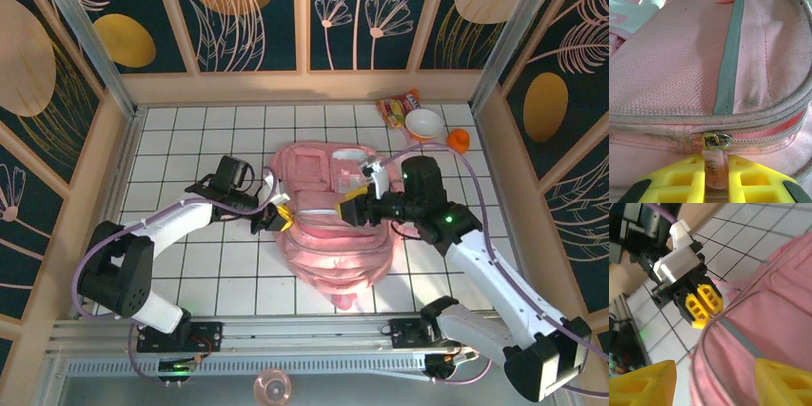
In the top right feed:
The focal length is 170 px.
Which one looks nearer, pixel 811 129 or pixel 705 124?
pixel 705 124

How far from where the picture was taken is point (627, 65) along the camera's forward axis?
110 mm

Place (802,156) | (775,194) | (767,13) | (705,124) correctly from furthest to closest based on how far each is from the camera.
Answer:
1. (767,13)
2. (802,156)
3. (705,124)
4. (775,194)

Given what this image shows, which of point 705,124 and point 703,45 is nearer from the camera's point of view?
point 705,124

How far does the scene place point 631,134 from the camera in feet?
0.313

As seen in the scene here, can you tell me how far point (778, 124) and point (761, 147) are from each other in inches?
0.65

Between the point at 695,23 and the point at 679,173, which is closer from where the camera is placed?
the point at 679,173

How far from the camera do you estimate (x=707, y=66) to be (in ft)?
0.347

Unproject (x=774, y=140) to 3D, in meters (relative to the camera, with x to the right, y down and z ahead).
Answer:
(0.035, 0.021, 0.091)

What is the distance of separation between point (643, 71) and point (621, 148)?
49 mm

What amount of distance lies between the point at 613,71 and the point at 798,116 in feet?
0.384

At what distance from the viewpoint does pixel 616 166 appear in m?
0.099

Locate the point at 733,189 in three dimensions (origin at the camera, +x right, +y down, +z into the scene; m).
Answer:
(0.008, 0.032, 0.060)

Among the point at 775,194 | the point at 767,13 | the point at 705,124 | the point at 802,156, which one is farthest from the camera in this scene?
the point at 767,13

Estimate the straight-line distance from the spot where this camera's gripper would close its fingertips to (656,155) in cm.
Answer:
3.4

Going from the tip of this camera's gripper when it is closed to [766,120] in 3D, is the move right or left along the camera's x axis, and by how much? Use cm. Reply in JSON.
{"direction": "right", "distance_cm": 2.4}

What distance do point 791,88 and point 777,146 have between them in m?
0.036

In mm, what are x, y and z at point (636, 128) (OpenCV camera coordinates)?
(-38, 14, 86)

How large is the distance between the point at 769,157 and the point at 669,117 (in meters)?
0.062

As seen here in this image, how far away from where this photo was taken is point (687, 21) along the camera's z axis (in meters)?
0.142

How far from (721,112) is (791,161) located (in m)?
0.056

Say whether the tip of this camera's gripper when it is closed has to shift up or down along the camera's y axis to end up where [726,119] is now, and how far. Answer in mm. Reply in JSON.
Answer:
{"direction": "up", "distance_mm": 26}

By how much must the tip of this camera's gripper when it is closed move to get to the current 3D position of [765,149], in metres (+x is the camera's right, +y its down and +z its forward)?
(0.029, -0.007, 0.002)

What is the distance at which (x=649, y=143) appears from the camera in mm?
99

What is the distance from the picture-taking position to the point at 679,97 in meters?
0.092

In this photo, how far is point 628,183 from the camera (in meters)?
0.095

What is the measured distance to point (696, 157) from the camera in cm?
8.4
